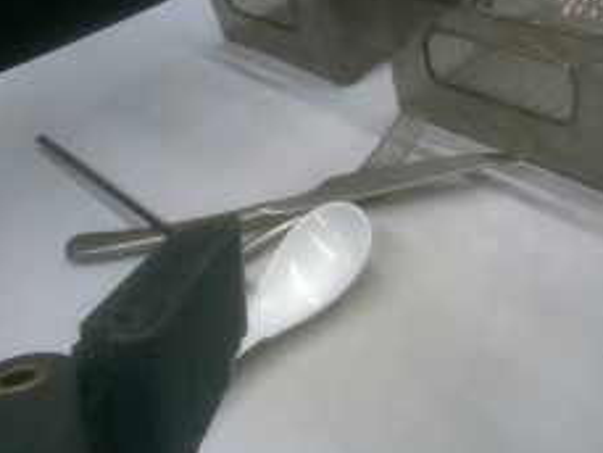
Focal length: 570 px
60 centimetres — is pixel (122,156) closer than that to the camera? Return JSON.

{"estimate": true}

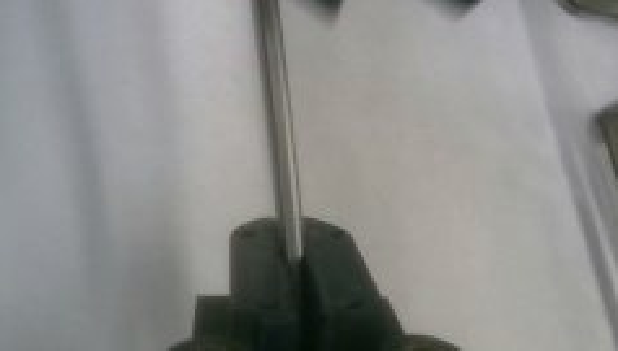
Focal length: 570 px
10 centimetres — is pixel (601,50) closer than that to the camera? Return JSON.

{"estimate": false}

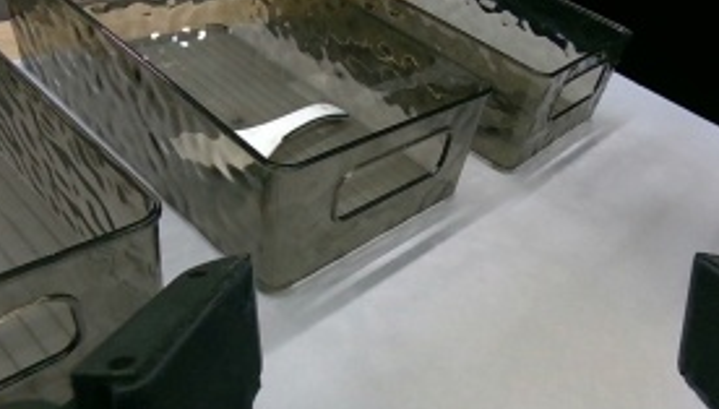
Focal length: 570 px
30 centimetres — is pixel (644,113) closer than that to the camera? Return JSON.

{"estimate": false}

